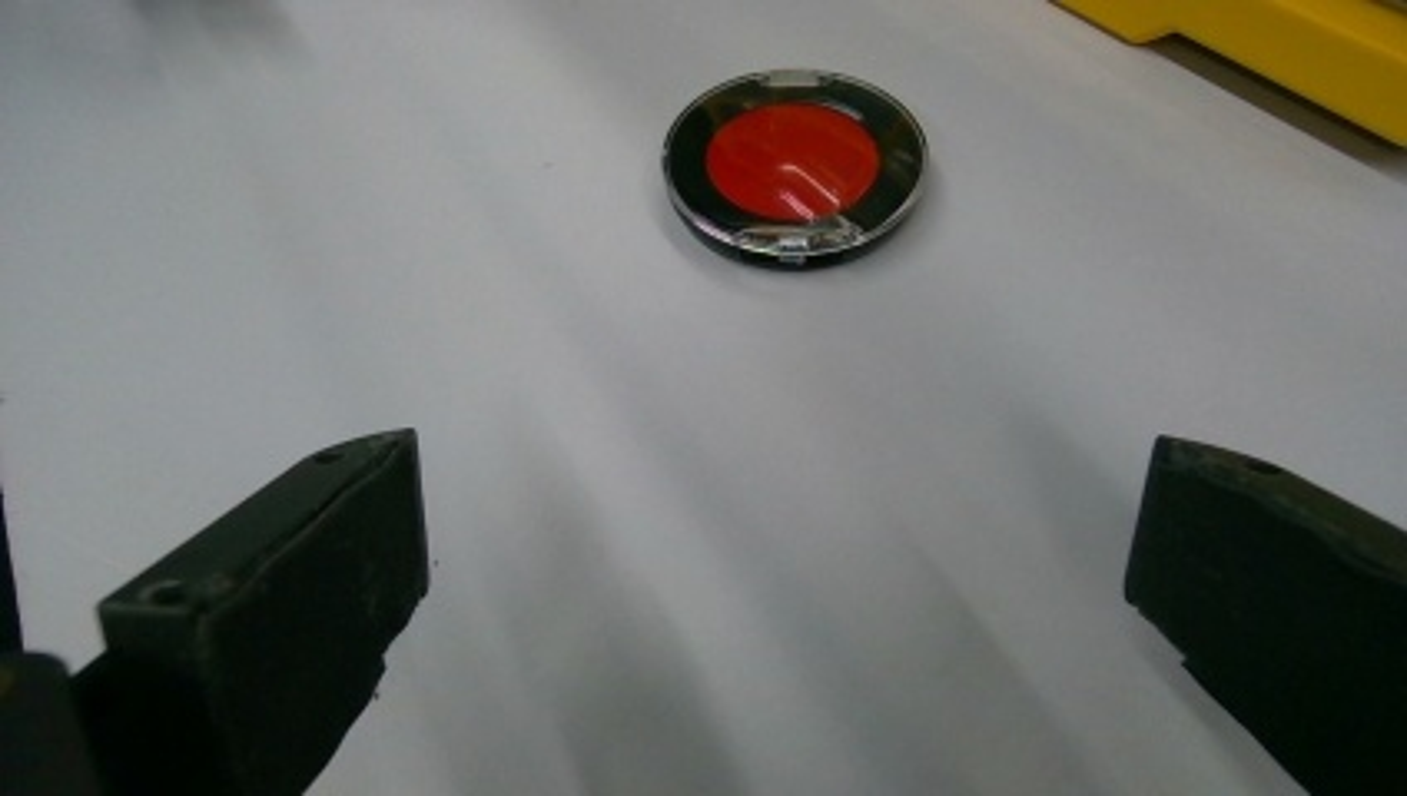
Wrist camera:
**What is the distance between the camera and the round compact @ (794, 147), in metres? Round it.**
Maybe 0.17 metres.

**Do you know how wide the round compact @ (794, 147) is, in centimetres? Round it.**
Approximately 6 centimetres.

